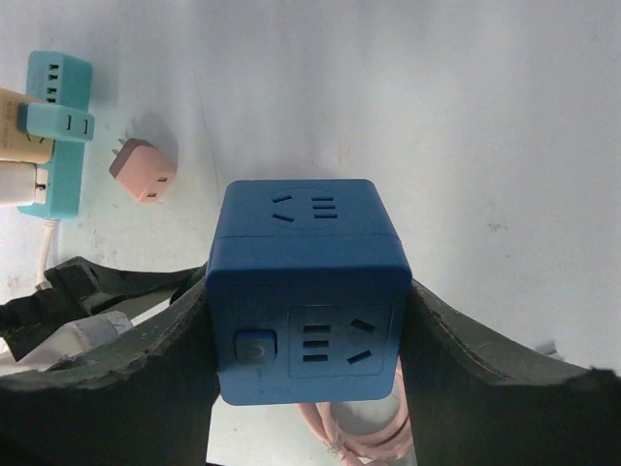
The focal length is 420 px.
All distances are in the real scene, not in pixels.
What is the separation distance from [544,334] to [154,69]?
1.271 ft

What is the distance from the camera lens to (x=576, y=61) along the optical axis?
0.869 feet

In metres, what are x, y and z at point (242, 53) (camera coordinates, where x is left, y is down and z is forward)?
(0.058, -0.151, 0.351)

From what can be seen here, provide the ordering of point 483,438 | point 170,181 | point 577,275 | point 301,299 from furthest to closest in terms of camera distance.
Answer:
point 170,181 > point 577,275 > point 301,299 > point 483,438

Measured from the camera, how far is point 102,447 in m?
0.064

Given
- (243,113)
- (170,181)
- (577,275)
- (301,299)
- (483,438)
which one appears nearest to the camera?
(483,438)

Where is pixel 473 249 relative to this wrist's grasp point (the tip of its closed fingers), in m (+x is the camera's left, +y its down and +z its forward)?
(-0.114, -0.006, 0.143)

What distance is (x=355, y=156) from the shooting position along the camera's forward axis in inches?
12.60

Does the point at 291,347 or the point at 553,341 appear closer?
the point at 291,347

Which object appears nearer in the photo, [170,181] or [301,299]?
[301,299]

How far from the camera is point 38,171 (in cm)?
40.1

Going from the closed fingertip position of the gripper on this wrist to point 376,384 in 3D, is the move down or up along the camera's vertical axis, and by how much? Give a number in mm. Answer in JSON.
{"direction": "down", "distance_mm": 32}

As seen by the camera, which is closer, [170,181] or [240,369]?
[240,369]

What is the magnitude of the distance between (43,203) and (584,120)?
0.458m

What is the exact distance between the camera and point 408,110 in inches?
11.98

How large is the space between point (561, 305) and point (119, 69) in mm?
424

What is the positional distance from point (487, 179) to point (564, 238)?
62 millimetres

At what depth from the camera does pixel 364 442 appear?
0.327 meters

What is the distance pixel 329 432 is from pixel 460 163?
0.228 m

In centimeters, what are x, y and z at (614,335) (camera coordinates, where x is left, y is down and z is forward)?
(-19.5, 6.6, 26.4)

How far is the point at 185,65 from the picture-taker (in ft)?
1.219

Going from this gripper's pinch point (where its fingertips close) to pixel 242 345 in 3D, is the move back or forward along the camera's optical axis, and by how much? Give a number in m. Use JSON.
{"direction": "back", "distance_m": 0.026}

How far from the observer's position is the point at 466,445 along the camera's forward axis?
0.076 meters

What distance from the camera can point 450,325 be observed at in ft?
0.313

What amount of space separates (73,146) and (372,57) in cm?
29.8

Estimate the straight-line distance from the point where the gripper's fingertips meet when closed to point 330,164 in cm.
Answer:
19.2

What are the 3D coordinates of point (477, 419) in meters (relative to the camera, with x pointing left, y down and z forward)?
(-0.028, 0.032, 0.070)
